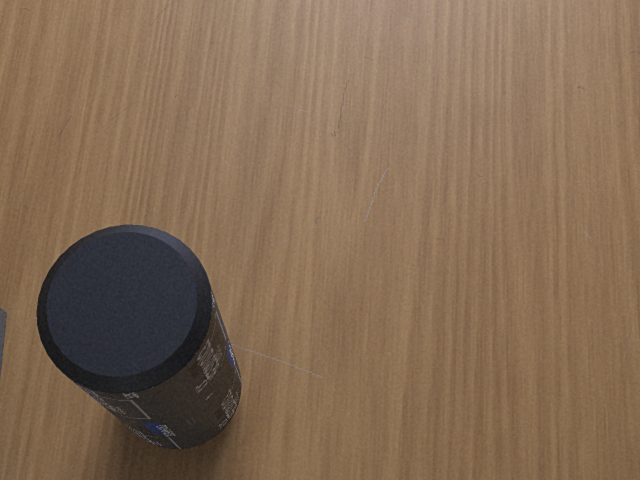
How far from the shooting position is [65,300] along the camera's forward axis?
274 millimetres

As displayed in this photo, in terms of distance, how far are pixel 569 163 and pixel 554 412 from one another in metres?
0.120

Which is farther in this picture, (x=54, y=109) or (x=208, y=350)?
(x=54, y=109)

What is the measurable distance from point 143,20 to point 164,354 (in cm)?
24.7

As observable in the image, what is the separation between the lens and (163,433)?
34.4cm

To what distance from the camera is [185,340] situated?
10.64 inches

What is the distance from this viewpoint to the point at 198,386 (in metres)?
0.303

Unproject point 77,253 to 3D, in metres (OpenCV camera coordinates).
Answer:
(-0.074, 0.004, 0.279)

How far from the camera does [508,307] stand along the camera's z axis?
1.357 ft

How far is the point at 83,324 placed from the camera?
10.68 inches

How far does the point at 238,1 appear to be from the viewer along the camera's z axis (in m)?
0.469

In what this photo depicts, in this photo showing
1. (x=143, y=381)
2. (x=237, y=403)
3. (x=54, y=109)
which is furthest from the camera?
(x=54, y=109)

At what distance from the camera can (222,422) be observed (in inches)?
14.87

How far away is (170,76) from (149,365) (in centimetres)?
22.1

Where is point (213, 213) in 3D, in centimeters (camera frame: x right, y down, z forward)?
(-5.0, -1.2, 42.8)

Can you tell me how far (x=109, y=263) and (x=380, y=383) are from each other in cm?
16.3

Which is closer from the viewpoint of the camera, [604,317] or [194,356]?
[194,356]
